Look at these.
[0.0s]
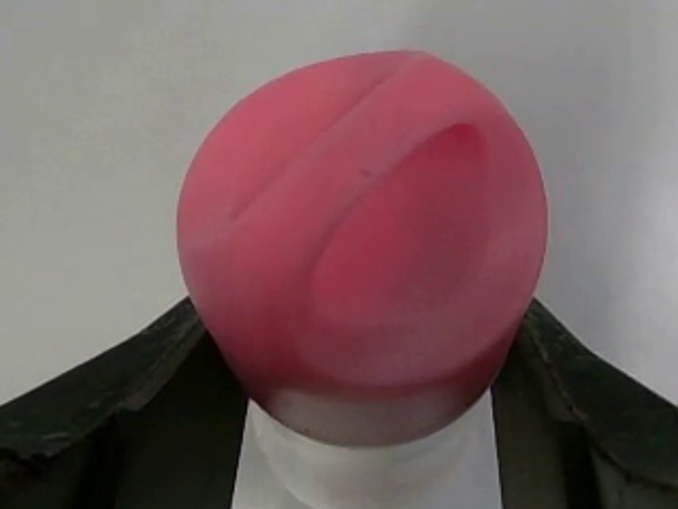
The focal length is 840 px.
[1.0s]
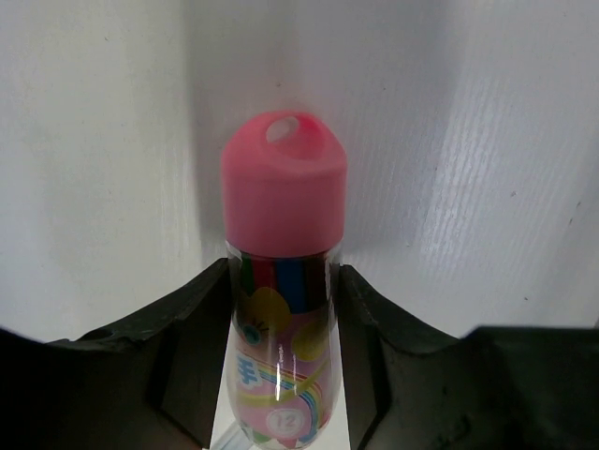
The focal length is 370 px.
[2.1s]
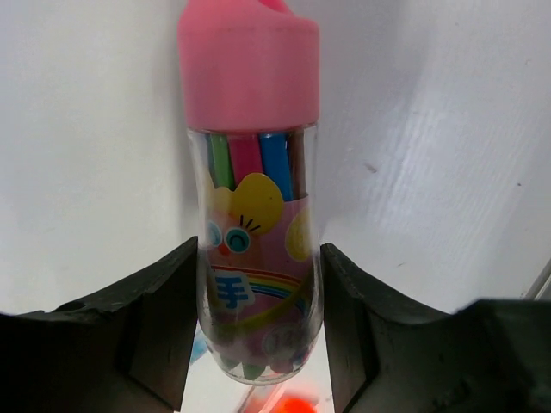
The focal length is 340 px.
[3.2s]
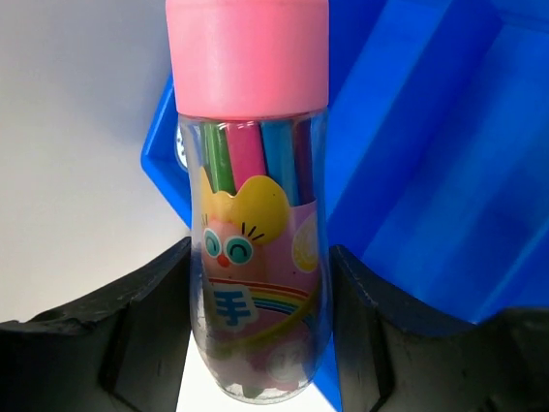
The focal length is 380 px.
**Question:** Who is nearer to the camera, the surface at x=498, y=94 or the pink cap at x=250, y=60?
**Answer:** The pink cap at x=250, y=60

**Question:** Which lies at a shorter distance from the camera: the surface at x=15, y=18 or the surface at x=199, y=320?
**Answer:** The surface at x=199, y=320

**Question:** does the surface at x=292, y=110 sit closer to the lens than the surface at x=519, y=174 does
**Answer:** Yes

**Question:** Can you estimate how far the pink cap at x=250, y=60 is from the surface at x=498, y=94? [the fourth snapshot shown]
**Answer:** 16.9 cm

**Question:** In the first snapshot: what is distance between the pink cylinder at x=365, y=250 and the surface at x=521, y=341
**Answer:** 3.0 cm

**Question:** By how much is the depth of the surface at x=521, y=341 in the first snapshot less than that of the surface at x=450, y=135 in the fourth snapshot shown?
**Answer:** 10.5 cm

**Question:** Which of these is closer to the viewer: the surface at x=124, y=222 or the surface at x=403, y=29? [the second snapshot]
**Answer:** The surface at x=403, y=29

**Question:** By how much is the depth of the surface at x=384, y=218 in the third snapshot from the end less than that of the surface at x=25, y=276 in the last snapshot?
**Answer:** 15.5 cm

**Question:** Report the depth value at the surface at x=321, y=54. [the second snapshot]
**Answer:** 12.7 cm

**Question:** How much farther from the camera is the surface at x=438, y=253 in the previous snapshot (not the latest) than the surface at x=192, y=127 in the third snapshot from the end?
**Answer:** 3.6 cm

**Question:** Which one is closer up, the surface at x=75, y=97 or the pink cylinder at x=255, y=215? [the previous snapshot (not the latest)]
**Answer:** The pink cylinder at x=255, y=215

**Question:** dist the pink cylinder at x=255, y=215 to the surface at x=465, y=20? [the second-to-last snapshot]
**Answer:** 11.1 cm

